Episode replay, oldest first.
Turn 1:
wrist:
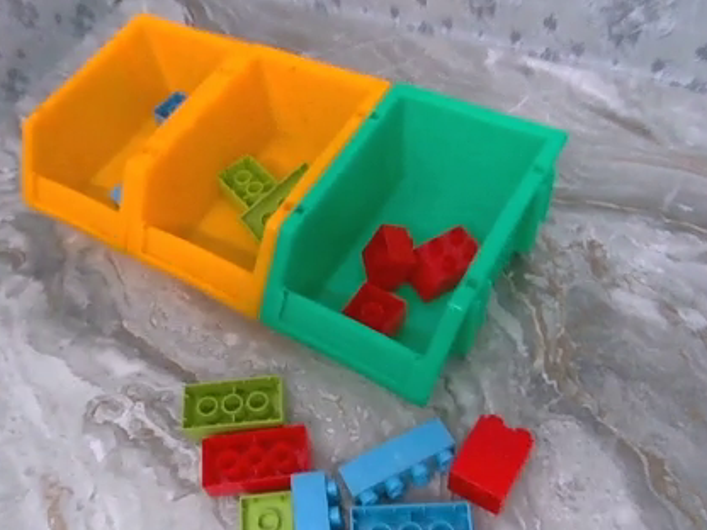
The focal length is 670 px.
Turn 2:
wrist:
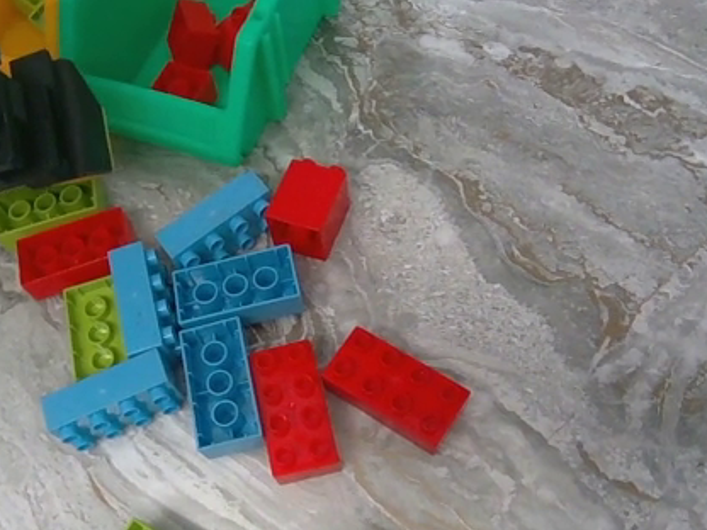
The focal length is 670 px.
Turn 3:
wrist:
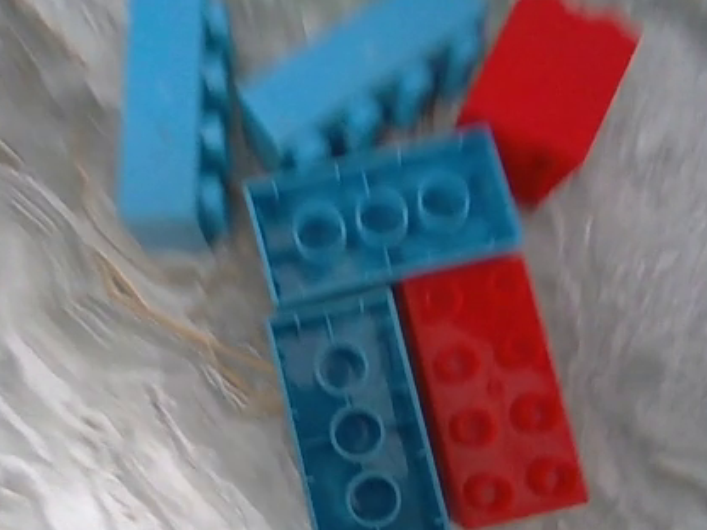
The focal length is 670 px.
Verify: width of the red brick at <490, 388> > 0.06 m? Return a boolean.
false
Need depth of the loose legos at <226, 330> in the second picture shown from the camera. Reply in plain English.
The depth is 0.339 m.
